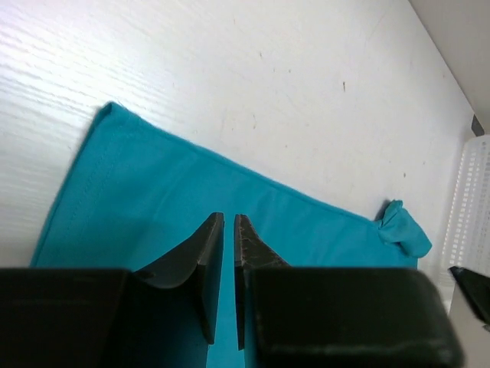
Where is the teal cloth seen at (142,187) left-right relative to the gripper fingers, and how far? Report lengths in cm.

It's 5.9 centimetres left.

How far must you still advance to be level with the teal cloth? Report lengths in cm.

Looks like 4.4 centimetres.

